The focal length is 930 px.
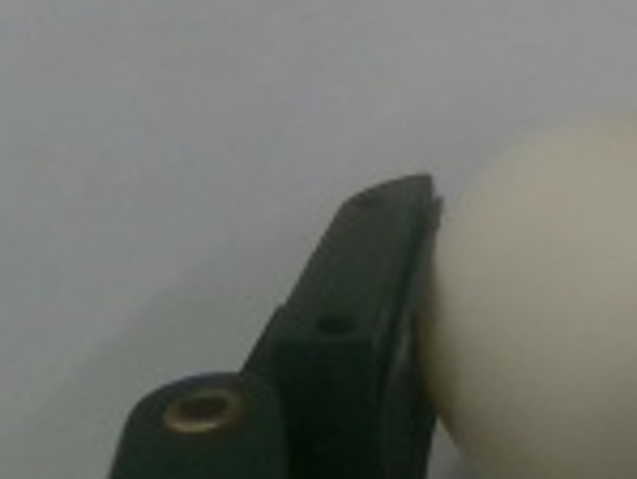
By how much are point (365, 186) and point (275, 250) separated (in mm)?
17

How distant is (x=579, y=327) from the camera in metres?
0.064

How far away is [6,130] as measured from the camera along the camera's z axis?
153 millimetres

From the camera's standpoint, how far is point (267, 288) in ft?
0.451

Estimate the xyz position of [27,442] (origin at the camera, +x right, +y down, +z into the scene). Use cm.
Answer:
(-3.6, 2.6, 13.0)

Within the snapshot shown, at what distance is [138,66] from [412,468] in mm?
96

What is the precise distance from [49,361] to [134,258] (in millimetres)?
18

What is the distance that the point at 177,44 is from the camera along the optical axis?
0.522ft

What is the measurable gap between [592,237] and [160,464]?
1.32 inches

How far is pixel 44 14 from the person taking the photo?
0.537 feet

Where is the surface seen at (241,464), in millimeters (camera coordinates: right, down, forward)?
(-5, 15, 67)

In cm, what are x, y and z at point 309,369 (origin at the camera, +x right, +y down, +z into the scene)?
(0.0, 1.0, 7.5)

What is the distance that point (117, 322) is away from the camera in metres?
0.137

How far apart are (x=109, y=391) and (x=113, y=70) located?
0.175 feet

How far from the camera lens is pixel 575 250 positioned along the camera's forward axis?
0.065m

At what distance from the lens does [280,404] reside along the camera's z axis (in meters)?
0.075

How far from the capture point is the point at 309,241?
0.141m

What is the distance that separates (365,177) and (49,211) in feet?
0.150
